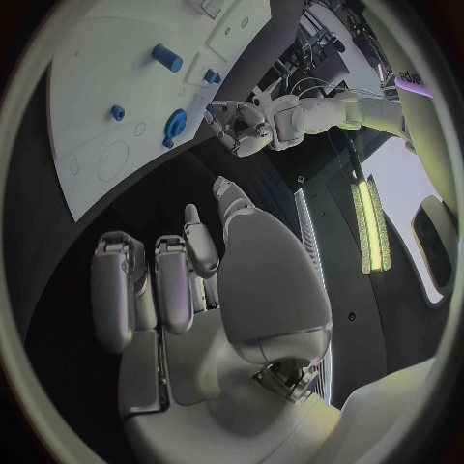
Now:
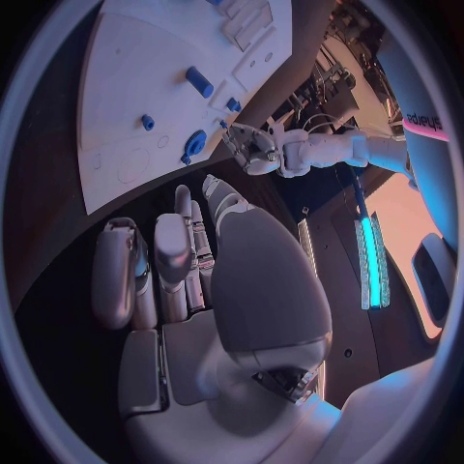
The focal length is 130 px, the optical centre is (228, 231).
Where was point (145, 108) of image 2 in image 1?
[114, 98]
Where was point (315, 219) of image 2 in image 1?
[311, 187]
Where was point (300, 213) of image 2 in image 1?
[295, 182]
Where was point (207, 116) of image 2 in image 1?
[184, 93]
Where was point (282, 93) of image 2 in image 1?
[266, 60]
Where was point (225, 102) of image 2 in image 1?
[202, 76]
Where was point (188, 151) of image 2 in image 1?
[168, 133]
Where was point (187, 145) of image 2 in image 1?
[166, 128]
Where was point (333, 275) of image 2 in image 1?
[333, 242]
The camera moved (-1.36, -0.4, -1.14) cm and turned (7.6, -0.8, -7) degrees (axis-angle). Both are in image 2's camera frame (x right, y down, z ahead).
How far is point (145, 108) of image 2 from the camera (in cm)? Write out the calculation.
In image 1: (114, 98)
Lens distortion: too large to triangulate
Depth ≈ 11.6 cm
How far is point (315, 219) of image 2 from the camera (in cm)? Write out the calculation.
In image 1: (311, 187)
Lens distortion: too large to triangulate
Depth ≈ 276.8 cm
